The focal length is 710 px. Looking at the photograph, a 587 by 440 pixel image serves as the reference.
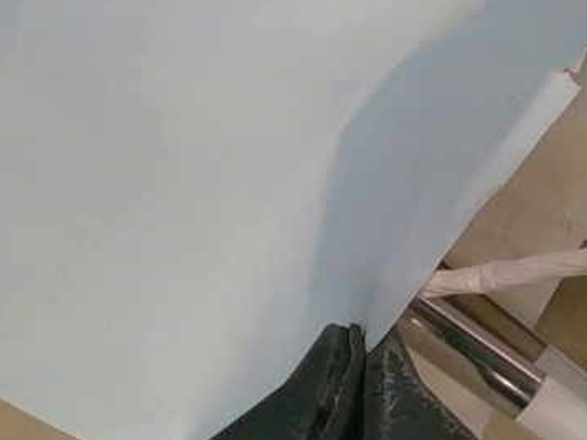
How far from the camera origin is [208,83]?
226 millimetres

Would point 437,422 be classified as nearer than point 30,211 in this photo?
Yes

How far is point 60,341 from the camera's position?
24.1 cm

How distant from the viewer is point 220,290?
0.223m

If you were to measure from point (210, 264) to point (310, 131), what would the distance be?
0.052 m

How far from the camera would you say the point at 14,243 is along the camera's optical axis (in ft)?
0.805

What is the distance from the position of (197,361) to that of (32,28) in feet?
0.397

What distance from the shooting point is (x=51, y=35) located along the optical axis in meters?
0.243

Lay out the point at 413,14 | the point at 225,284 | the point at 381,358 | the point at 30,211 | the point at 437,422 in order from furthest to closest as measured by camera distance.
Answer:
the point at 30,211
the point at 225,284
the point at 413,14
the point at 381,358
the point at 437,422

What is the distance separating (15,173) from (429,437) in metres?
0.197

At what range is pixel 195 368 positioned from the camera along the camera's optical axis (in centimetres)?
22.7

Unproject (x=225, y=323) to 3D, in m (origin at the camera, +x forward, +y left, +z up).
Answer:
(0.222, 0.020, -0.032)

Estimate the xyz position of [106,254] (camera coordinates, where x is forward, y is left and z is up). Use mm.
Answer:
(238, 58, -11)

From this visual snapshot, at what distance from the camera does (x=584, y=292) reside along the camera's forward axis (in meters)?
0.329

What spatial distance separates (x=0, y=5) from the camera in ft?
0.819

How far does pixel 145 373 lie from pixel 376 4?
5.30 inches

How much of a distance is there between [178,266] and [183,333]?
21mm

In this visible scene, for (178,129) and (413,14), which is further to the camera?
(178,129)

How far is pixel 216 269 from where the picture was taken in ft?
0.736

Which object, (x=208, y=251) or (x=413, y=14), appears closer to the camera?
(x=413, y=14)

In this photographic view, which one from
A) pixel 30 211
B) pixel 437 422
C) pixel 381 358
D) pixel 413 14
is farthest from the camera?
pixel 30 211

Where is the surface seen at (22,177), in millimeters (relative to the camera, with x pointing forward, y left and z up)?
(244, 86, 14)

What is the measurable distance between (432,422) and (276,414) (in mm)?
20
